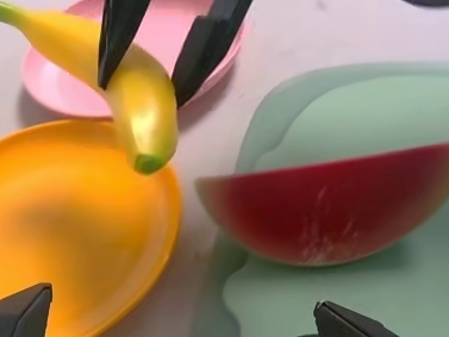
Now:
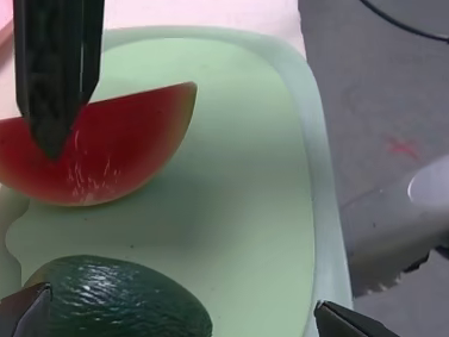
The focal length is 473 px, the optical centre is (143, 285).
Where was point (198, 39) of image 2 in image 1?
[446, 75]
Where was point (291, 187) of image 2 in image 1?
out of view
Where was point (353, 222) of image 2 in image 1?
out of view
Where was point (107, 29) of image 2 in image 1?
[332, 65]
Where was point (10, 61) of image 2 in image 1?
[224, 100]
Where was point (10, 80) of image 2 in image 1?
[224, 120]
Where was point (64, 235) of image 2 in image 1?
[289, 297]
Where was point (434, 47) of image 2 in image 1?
out of view
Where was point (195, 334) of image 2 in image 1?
out of view
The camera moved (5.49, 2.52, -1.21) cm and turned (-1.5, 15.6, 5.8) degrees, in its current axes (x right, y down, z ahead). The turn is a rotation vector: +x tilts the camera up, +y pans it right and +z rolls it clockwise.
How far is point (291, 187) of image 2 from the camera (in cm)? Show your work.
Match in image 1: out of view, so can't triangulate
Depth by eye ~ 28.7 cm
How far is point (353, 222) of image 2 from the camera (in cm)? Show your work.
Match in image 1: out of view, so can't triangulate
Depth by eye ~ 45.3 cm
